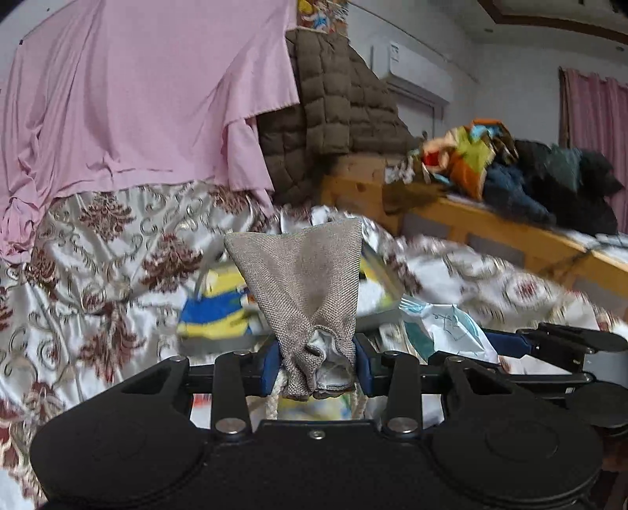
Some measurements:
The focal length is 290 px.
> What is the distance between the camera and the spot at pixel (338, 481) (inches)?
1.7
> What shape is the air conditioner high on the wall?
It is a long, rectangular box.
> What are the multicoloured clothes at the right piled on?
They are piled on a wooden ledge or piece of furniture.
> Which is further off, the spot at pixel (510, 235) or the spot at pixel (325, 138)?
spot at pixel (325, 138)
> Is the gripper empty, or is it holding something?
It is holding something between its jaws.
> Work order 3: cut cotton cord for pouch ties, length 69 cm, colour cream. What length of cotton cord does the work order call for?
69 cm
